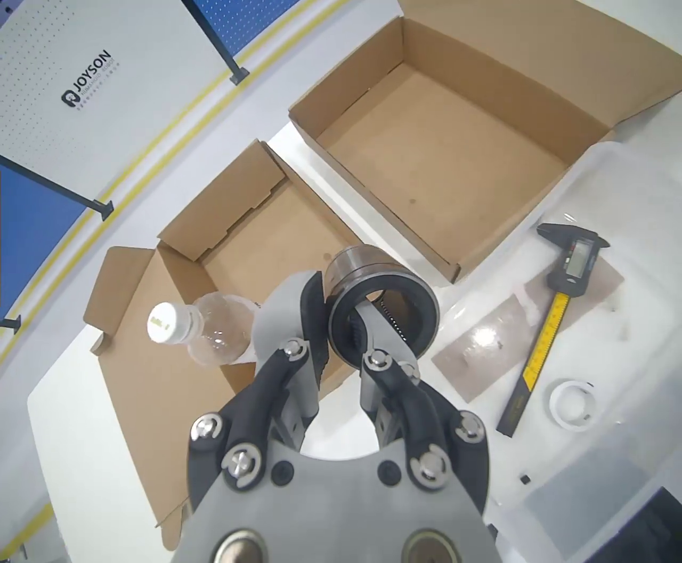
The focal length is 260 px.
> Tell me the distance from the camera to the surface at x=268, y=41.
Approximately 1782 mm.
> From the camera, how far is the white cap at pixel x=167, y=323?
It's roughly 178 mm from the lens.
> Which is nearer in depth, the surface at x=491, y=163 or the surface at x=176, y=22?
The surface at x=491, y=163.
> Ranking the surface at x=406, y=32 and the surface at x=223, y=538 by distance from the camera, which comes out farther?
The surface at x=406, y=32 sits farther back.
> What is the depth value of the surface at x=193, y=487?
It's about 60 mm away.
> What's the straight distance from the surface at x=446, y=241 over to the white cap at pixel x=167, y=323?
I get 301 mm.
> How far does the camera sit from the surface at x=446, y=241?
The depth is 311 mm.
